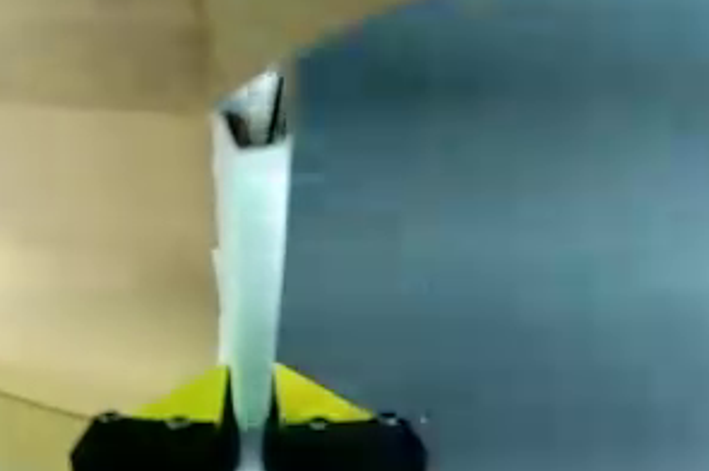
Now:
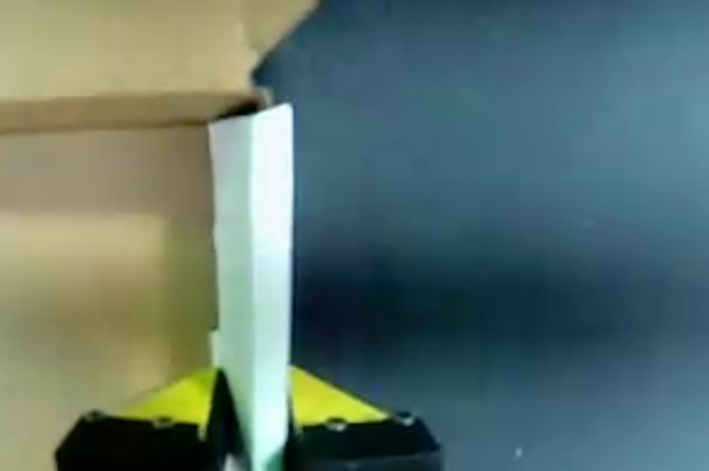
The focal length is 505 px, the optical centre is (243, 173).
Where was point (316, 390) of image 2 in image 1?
on the gripper
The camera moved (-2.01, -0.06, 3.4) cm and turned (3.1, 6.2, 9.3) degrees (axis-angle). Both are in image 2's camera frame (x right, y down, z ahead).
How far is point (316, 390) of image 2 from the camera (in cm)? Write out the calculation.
In image 1: it moves with the camera, so can't triangulate
Estimated depth ≈ 8.7 cm
